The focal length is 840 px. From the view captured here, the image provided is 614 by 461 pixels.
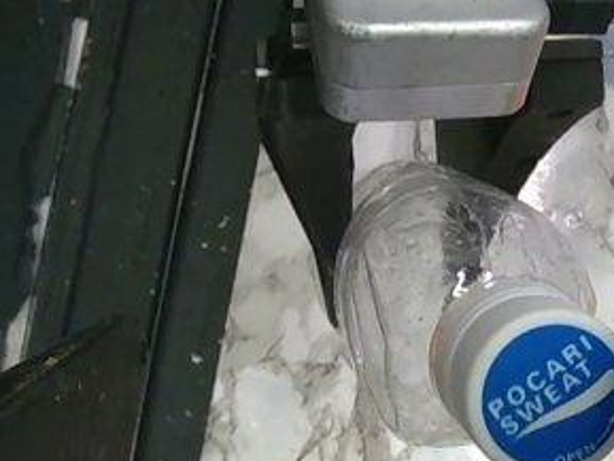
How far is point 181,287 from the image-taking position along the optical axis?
1.462 ft

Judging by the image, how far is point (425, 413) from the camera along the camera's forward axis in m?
0.18

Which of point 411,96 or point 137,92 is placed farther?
point 137,92

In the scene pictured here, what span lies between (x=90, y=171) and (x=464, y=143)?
0.787 ft

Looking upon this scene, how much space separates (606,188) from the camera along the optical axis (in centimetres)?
41.6

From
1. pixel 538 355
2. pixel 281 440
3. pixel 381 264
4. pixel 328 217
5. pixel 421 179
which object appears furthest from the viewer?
pixel 281 440

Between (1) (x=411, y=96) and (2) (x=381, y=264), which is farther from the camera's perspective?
(2) (x=381, y=264)

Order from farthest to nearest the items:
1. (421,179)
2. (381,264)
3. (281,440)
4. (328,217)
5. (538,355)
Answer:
(281,440)
(328,217)
(421,179)
(381,264)
(538,355)

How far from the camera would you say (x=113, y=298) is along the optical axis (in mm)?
441

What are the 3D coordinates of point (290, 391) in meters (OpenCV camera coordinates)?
(-0.008, 0.082, 0.427)

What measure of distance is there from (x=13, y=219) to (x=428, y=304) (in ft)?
1.06

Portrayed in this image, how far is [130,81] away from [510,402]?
0.35m

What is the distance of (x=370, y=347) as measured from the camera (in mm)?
195

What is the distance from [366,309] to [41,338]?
0.29 meters

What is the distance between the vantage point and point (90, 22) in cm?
44.6

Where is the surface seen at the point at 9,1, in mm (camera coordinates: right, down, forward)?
(-152, -119, 450)

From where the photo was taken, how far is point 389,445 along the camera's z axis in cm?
42.1

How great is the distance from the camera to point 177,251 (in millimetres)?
445

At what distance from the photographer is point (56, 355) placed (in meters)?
0.13

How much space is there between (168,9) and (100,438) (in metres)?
0.35

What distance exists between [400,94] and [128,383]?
7.1 cm

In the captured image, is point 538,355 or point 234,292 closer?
point 538,355

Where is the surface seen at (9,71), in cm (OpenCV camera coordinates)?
(-15.1, -8.2, 44.8)
